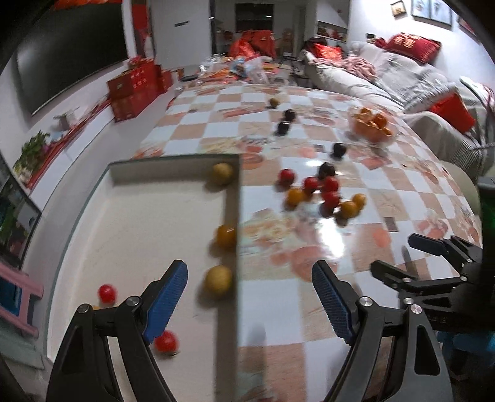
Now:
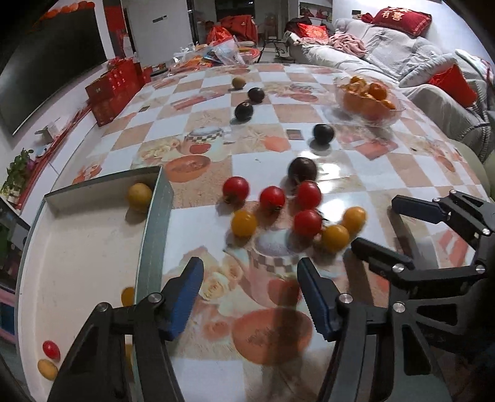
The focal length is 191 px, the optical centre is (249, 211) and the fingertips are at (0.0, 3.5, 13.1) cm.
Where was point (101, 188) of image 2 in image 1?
[178, 164]
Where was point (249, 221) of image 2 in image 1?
[298, 196]
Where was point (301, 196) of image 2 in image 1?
[327, 185]
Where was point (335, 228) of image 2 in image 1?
[348, 202]
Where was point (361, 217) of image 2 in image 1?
[363, 199]
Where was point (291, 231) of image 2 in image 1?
[322, 205]
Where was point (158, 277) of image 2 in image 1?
[239, 224]
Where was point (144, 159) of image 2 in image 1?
[208, 150]
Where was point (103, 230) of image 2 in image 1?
[179, 195]
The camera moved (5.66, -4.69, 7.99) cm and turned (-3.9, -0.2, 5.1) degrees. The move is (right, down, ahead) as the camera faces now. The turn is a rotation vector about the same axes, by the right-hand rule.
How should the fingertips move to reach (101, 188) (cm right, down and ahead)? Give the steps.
Match in image 1: (178, 164)
Lens distortion: too large to triangulate
Depth ≈ 15.4 cm
Right of the camera ≈ -15.4 cm
Down from the camera ≈ -2.4 cm
From the fingertips = (right, down, depth) - fingertips = (-15.4, -2.4, 15.4) - (0.0, 3.5, 13.1) = (-15.4, -5.9, 2.3) cm
Would closing now pinch that exact spot? no
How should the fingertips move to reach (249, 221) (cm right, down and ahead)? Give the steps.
Match in image 1: (298, 196)
Lens distortion: small
Without the rotation = (298, 196) rotated by (3.9, 0.2, -5.1) degrees = (297, 178)
Parallax in x = 297 - 249 = 48 px
Pixels from centre = 297 - 249 = 48 px
Depth = (focal length × move right - pixels from centre × move ahead) / parallax = (191 × 5.66 - 48 × 7.99) / 48 = (1081.06 - 383.52) / 48 = 697.54 / 48 = 14.5 cm
Right of the camera = (x - centre x) × depth / focal length = (249 - 249) × 14.5 / 191 = 0.0 cm
Down from the camera = (y - centre y) × depth / focal length = (221 - 211) × 14.5 / 191 = 0.8 cm
From the fingertips = (right, down, depth) - fingertips = (0.0, 0.8, 14.5) - (0.0, 3.5, 13.1) = (0.0, -2.7, 1.4) cm
Would closing now pinch that exact spot? no
